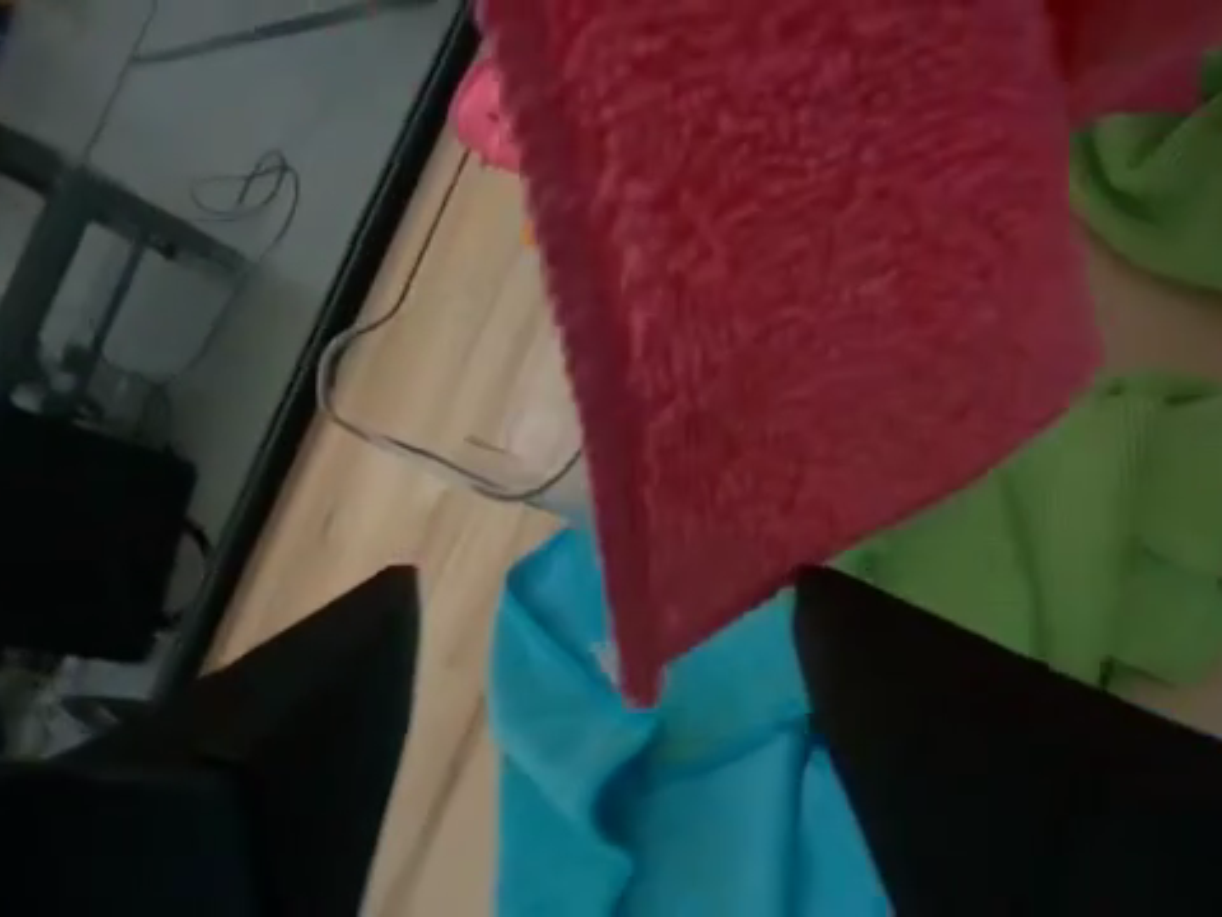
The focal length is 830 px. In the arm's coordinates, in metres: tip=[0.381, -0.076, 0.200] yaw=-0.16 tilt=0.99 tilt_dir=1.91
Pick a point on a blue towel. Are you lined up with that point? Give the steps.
Blue towel: at (678, 816)
Where the gripper would land if it went straight down: (964, 767)
Gap right in the image ≈ -0.101 m
Gap up in the image ≈ -0.009 m
Image right, in the arm's axes = (cos(yaw), sin(yaw)) = (cos(-0.16), sin(-0.16)) = (0.987, -0.159)
Image up, in the arm's axes = (-sin(yaw), cos(yaw)) = (0.159, 0.987)
Move = gap right × image right + gap up × image up = -0.101 × (0.987, -0.159) + (-0.009) × (0.159, 0.987) = (-0.101, 0.007) m
Goal = tip + move = (0.381, -0.076) + (-0.101, 0.007) = (0.280, -0.069) m
Length of the move = √((-0.101)² + 0.007²) = 0.101 m
Lined up (within 0.02 m)? 0.101 ≥ 0.02, so no
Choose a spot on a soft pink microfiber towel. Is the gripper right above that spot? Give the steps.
Soft pink microfiber towel: at (798, 151)
Where the gripper would land if it went straight down: (964, 767)
Gap right in the image ≈ 0.039 m (as if seen from straight overhead; perspective puts the point's pixel left of the landing spot)
Gap up in the image ≈ 0.043 m
Image right, in the arm's axes = (cos(yaw), sin(yaw)) = (cos(-0.16), sin(-0.16)) = (0.987, -0.159)
Image up, in the arm's axes = (-sin(yaw), cos(yaw)) = (0.159, 0.987)
Move = gap right × image right + gap up × image up = 0.039 × (0.987, -0.159) + 0.043 × (0.159, 0.987) = (0.045, 0.036) m
Goal = tip + move = (0.381, -0.076) + (0.045, 0.036) = (0.426, -0.040) m
Length of the move = √(0.045² + 0.036²) = 0.058 m
Lined up (within 0.02 m)? 0.058 ≥ 0.02, so no
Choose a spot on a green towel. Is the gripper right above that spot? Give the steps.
Green towel: at (1215, 187)
Where the gripper would land if it went straight down: (964, 767)
Gap right in the image ≈ 0.109 m
Gap up in the image ≈ 0.145 m
Image right, in the arm's axes = (cos(yaw), sin(yaw)) = (cos(-0.16), sin(-0.16)) = (0.987, -0.159)
Image up, in the arm's axes = (-sin(yaw), cos(yaw)) = (0.159, 0.987)
Move = gap right × image right + gap up × image up = 0.109 × (0.987, -0.159) + 0.145 × (0.159, 0.987) = (0.131, 0.126) m
Goal = tip + move = (0.381, -0.076) + (0.131, 0.126) = (0.512, 0.050) m
Length of the move = √(0.131² + 0.126²) = 0.182 m
Lined up (within 0.02 m)? 0.182 ≥ 0.02, so no
